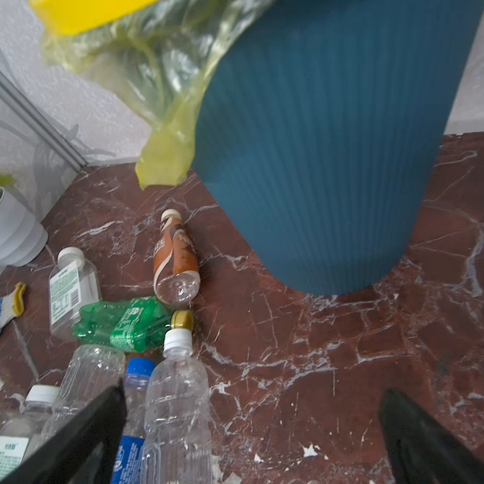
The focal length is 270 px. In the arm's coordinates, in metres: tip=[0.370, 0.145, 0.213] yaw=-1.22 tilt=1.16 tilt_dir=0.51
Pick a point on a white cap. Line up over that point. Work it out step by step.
White cap: at (42, 392)
Spot straight below the gripper: (325, 443)
Gap right in the image ~ -0.333 m
Gap up in the image ~ 0.059 m
Image right, in the arm's axes = (cos(yaw), sin(yaw)) = (cos(-1.22), sin(-1.22)) = (0.344, -0.939)
Image up, in the arm's axes = (-sin(yaw), cos(yaw)) = (0.939, 0.344)
Move = gap right * image right + gap up * image up = -0.333 * (0.344, -0.939) + 0.059 * (0.939, 0.344) = (-0.059, 0.333) m
Goal = tip + move = (0.370, 0.145) + (-0.059, 0.333) = (0.311, 0.478) m
Length of the move = sqrt((-0.059)**2 + 0.333**2) = 0.338 m
Lined up before the move (within 0.02 m)? 0.338 >= 0.02, so no
